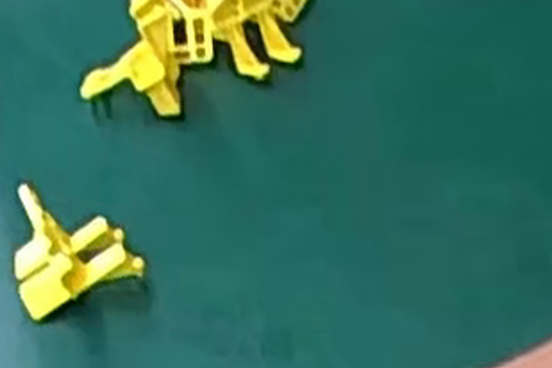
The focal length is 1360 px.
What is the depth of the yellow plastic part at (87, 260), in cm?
33.6
